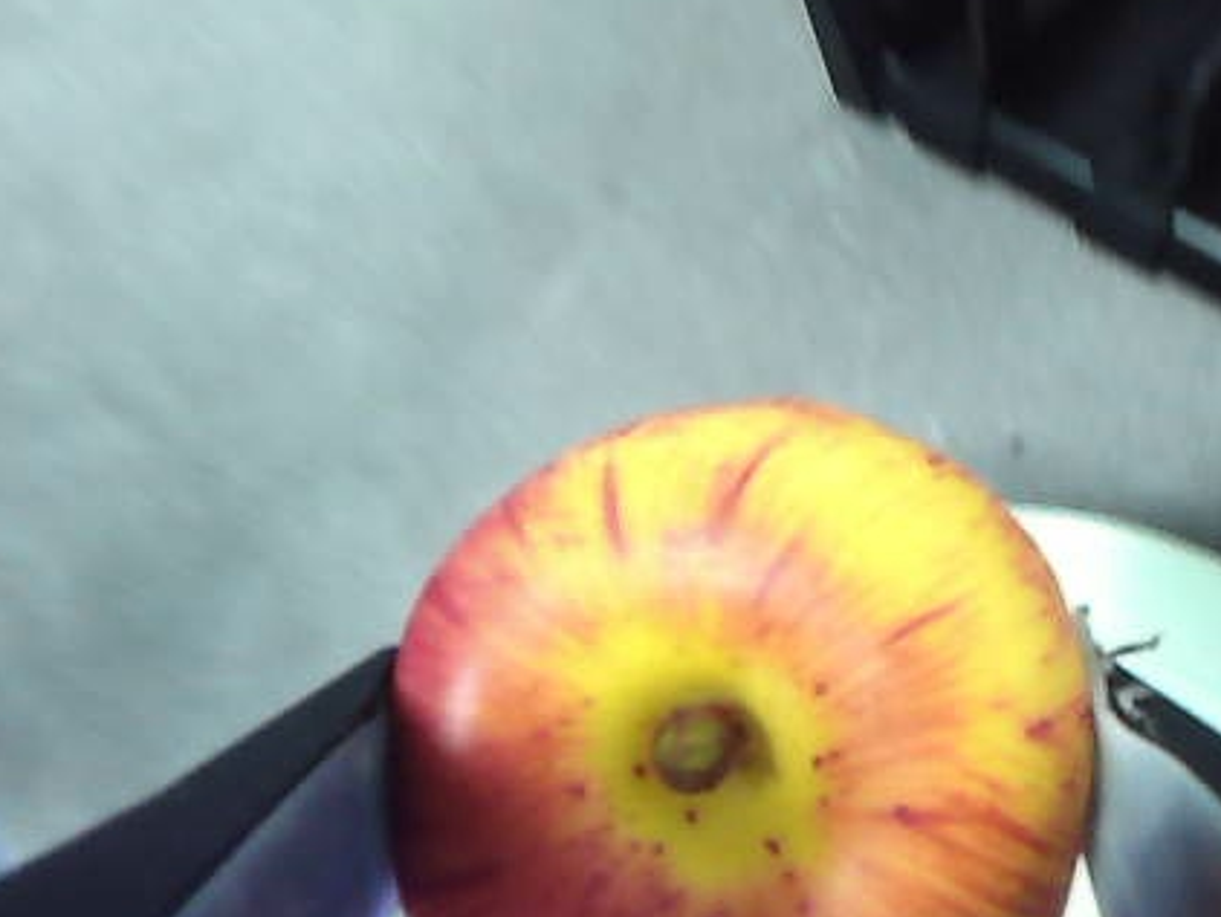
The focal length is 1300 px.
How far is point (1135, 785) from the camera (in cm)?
11.2
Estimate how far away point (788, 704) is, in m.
0.110
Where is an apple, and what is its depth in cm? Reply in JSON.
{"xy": [745, 747], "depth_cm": 11.2}
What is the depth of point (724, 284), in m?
0.366
